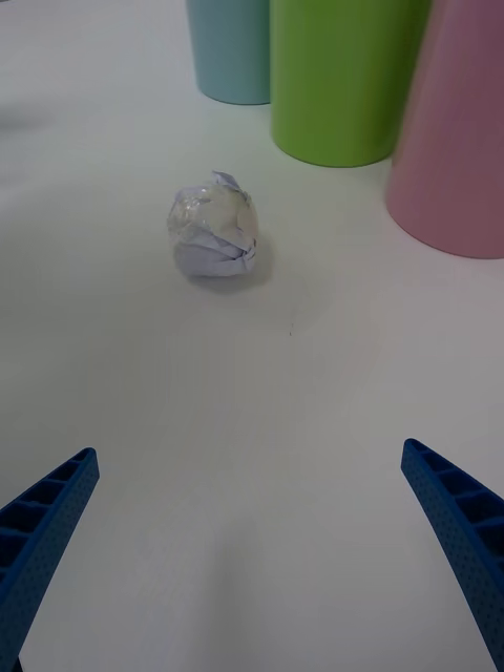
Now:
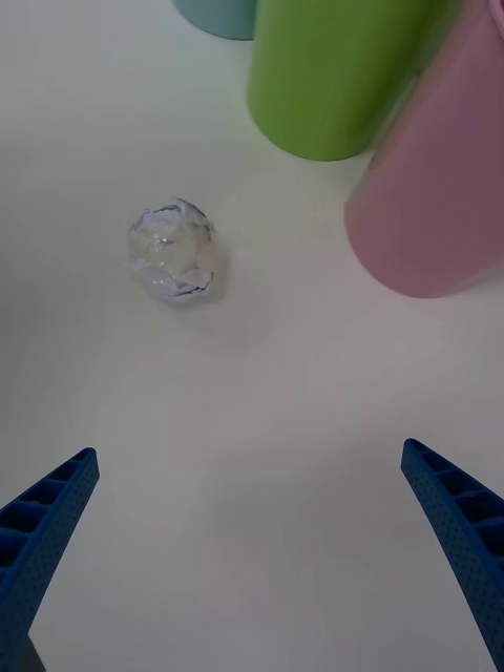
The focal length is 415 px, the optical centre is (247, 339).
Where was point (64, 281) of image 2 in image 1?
[106, 281]
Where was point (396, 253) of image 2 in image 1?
[449, 201]
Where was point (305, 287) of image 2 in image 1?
[357, 263]
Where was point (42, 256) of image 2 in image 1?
[86, 264]
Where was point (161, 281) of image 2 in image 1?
[201, 243]
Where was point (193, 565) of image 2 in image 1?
[266, 582]
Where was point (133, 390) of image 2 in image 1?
[178, 372]
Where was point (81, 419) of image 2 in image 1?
[118, 406]
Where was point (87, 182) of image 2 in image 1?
[131, 206]
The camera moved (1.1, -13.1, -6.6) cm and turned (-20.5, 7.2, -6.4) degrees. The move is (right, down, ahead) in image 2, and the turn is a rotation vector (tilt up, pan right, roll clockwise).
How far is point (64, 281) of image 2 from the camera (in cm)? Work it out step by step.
In image 1: (106, 281)
Lens distortion: small
Without the rotation = (106, 281) rotated by (20.5, -7.2, 6.4) degrees = (38, 82)
Parallax in y = 82 - 281 = -199 px
Pixels from centre = 82 - 339 = -257 px
Depth = (focal length × move down - pixels from centre × move ahead) / parallax = (415 × (-13.1) - (-257) × (-6.6)) / (-199) = (-5436.5 - 1696.2) / (-199) = -7132.7 / (-199) = 35.8 cm
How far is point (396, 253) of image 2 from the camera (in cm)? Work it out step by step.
In image 1: (449, 201)
Lens distortion: small
Without the rotation = (449, 201) rotated by (20.5, -7.2, 6.4) degrees = (444, 47)
Parallax in y = 47 - 253 = -206 px
Pixels from centre = 47 - 339 = -292 px
Depth = (focal length × move down - pixels from centre × move ahead) / parallax = (415 × (-13.1) - (-292) × (-6.6)) / (-206) = (-5436.5 - 1927.2) / (-206) = -7363.7 / (-206) = 35.7 cm
